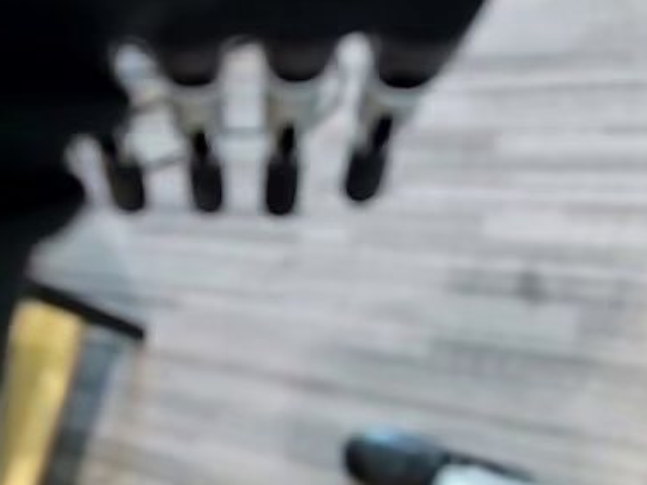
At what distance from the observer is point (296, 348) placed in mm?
660

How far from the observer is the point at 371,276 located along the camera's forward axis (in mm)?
670

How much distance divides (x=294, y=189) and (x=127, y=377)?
62.9cm

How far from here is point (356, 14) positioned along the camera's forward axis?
90mm

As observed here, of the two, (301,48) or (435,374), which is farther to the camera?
(435,374)

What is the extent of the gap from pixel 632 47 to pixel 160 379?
2.287 ft

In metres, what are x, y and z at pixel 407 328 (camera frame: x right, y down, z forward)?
(0.096, 0.100, 0.634)

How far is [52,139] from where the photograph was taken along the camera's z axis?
64 mm

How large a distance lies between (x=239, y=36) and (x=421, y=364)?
562mm

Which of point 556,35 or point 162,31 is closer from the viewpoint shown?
point 162,31

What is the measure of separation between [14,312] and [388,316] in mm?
585

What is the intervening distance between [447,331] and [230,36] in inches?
22.28

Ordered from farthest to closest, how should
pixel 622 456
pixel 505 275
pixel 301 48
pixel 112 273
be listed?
pixel 112 273, pixel 505 275, pixel 622 456, pixel 301 48

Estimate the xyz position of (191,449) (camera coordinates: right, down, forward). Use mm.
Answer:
(-165, 262, 646)

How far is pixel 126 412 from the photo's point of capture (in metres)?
0.690

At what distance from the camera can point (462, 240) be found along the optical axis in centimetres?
65.8

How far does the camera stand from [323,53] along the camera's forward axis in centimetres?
11.6

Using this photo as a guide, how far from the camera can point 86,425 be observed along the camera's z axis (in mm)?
699

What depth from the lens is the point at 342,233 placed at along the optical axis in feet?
2.303

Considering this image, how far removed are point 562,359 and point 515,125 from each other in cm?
28.2

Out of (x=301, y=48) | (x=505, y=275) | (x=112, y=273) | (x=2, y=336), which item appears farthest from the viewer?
(x=112, y=273)

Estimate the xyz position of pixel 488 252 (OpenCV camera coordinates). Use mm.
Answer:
(185, 14, 645)
